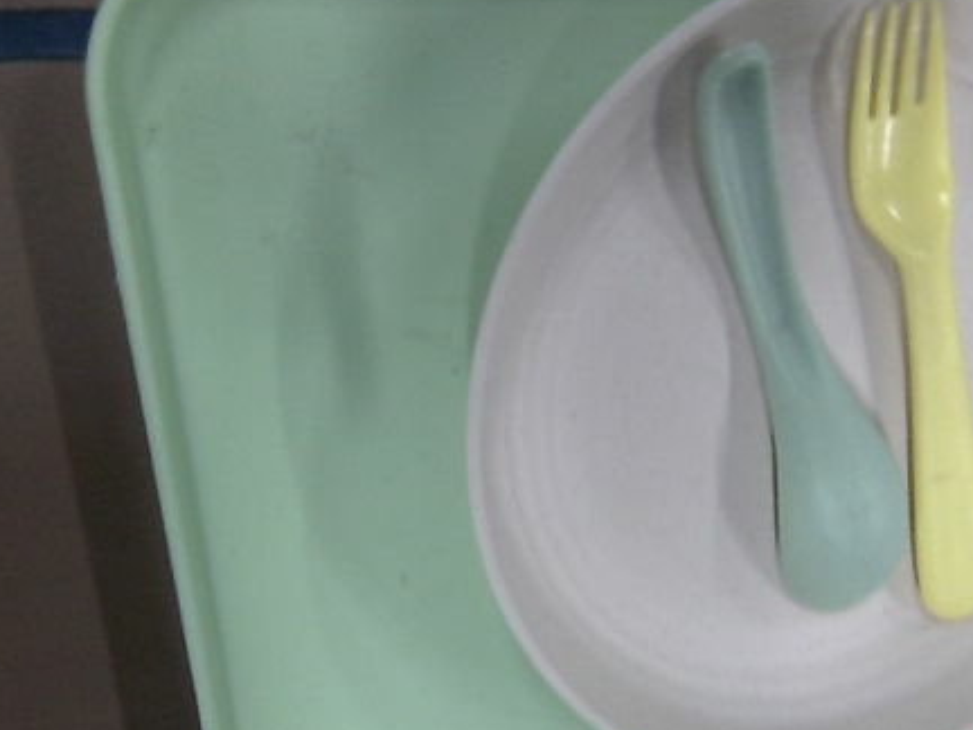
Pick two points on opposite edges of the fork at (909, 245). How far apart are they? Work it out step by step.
True size ≈ 16.0 cm
Edge pixels: (887, 3), (945, 618)
Size in pixels = √((945 - 887)² + (618 - 3)²) = 618 px
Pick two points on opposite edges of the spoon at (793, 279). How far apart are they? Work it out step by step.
True size ≈ 14.7 cm
Edge pixels: (747, 43), (856, 601)
Size in pixels = √((856 - 747)² + (601 - 43)²) = 569 px
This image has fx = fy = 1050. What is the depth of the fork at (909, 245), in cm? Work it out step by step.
Depth = focal length × true size / size in pixels = 1050 × 16.0 / 618 = 27.2 cm
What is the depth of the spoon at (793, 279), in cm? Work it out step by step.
Depth = focal length × true size / size in pixels = 1050 × 14.7 / 569 = 27.1 cm
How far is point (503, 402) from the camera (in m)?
0.26
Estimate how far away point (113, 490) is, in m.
0.25
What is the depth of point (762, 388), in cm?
27.7
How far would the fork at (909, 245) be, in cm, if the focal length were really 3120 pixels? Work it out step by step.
Depth = focal length × true size / size in pixels = 3120 × 16.0 / 618 = 80.8 cm
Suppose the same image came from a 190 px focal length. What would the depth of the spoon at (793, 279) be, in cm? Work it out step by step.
Depth = focal length × true size / size in pixels = 190 × 14.7 / 569 = 4.9 cm
